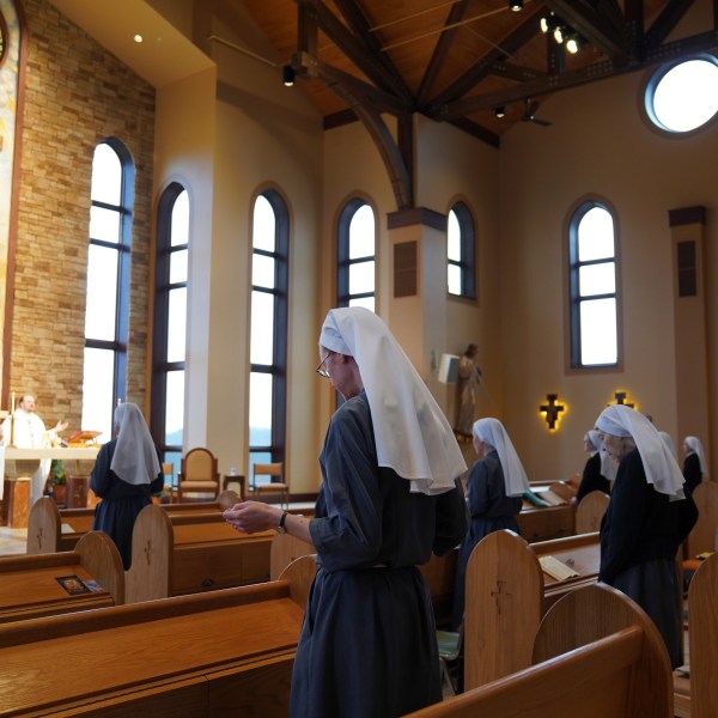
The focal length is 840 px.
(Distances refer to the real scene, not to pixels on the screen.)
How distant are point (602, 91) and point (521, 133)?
5.36 ft

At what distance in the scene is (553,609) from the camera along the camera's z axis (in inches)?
85.6

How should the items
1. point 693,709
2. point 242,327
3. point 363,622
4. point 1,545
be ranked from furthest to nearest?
point 242,327 → point 1,545 → point 693,709 → point 363,622

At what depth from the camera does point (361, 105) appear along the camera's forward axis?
12.4 metres

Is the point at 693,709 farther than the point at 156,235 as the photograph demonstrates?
No

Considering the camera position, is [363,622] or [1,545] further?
[1,545]

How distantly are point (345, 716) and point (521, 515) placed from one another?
543cm

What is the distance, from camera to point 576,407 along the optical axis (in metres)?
14.1

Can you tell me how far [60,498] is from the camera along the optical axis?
1113cm

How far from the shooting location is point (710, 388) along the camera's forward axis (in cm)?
1265

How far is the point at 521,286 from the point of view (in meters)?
15.1

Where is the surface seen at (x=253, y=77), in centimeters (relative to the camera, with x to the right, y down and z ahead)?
(-170, -453, 1353)

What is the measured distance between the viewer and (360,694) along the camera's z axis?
202 centimetres

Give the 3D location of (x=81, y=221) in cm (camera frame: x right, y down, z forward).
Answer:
(-430, -213, 1307)

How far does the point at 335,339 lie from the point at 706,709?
6.10 feet

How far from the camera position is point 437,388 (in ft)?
43.2

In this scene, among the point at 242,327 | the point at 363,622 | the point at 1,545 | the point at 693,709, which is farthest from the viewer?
the point at 242,327

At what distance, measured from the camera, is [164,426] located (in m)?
13.6

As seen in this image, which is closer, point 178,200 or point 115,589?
point 115,589

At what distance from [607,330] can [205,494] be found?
7.11 m

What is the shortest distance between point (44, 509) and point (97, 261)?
9.23m

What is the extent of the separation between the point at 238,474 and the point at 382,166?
5.53 metres

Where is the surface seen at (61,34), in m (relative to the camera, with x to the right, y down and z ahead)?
(-4.59, -5.01, 12.98)
